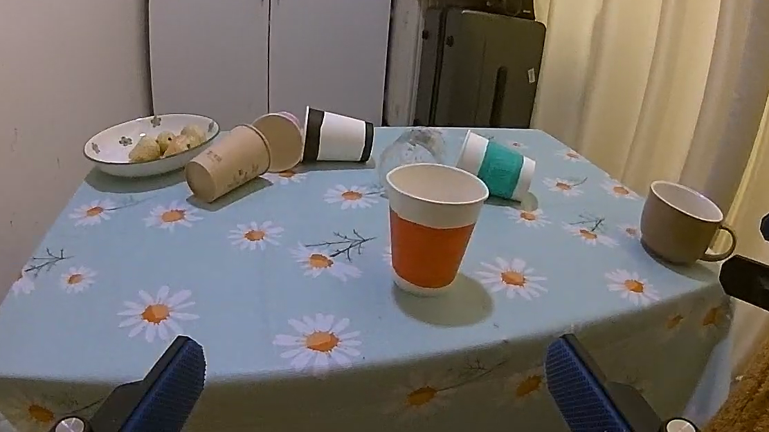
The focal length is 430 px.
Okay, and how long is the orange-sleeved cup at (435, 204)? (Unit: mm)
101

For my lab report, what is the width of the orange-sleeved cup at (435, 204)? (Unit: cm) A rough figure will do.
6

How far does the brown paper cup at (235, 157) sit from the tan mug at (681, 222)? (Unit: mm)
492

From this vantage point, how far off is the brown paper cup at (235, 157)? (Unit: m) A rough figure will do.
0.45

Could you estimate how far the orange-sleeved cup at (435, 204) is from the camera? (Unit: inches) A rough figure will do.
12

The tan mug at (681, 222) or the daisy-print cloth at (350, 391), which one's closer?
daisy-print cloth

